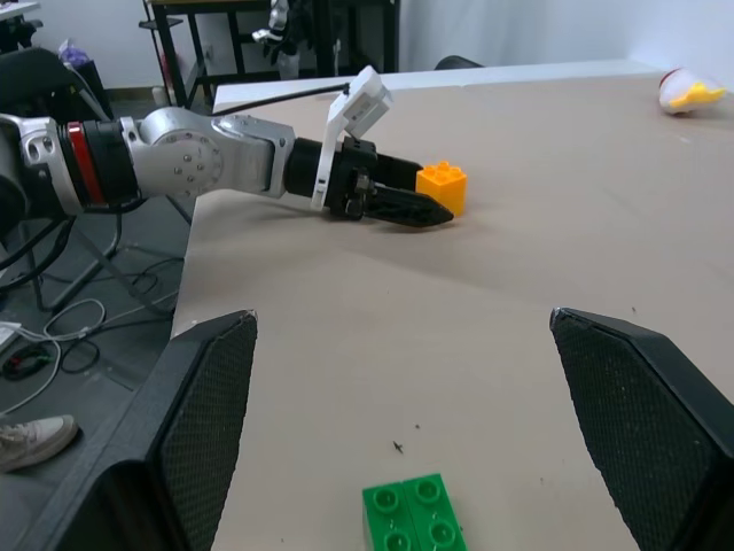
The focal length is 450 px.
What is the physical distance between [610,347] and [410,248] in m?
0.276

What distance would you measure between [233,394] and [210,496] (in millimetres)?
18

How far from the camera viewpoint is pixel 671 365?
70mm

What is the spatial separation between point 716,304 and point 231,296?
0.318 m

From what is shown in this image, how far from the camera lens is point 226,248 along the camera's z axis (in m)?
0.360

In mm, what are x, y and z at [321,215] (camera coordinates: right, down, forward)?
(-35, -53, 400)

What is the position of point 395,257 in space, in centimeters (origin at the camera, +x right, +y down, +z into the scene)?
(2.5, -1.3, 34.5)

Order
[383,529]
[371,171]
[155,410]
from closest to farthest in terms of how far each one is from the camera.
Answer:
[155,410] → [383,529] → [371,171]

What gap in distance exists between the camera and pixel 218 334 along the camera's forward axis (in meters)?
0.077

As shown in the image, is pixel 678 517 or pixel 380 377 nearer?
pixel 678 517

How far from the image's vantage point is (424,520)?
156mm

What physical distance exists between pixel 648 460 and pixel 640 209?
15.41 inches

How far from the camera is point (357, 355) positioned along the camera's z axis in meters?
0.262

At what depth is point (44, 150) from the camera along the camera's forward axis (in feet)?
0.972

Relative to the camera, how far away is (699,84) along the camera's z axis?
57.1cm

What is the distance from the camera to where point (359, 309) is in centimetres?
29.5

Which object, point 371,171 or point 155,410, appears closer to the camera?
point 155,410

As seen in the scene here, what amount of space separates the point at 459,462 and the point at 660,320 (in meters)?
0.167

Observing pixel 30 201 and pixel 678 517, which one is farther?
pixel 30 201

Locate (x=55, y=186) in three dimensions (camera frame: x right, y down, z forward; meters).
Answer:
(-0.207, -0.060, 0.304)

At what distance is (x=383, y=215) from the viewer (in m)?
0.367

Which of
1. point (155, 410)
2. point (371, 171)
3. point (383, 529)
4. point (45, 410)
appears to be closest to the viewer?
point (155, 410)

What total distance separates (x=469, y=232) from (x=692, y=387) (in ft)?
1.021
